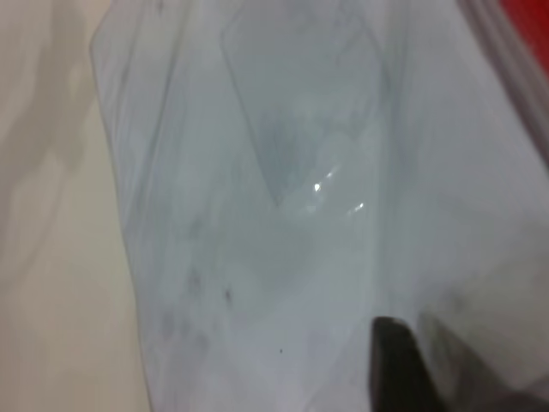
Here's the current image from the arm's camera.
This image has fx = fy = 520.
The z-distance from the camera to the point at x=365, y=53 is 7.3 in.
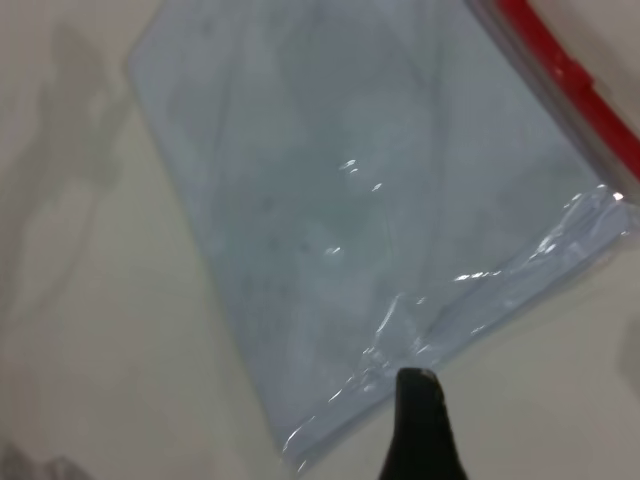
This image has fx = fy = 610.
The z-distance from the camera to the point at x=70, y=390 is 18.5 in.
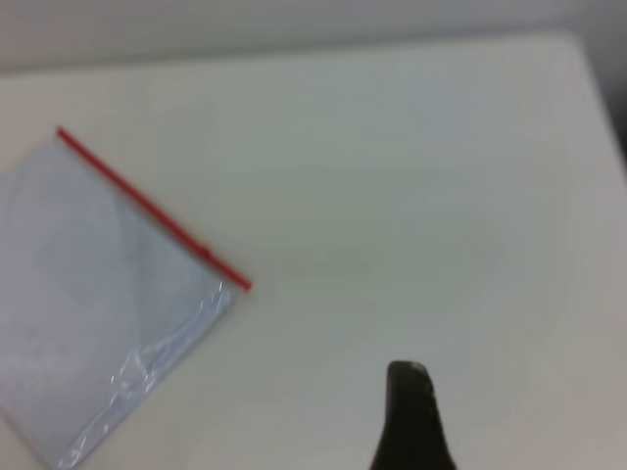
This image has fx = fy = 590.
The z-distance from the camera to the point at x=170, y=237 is 23.6 in.
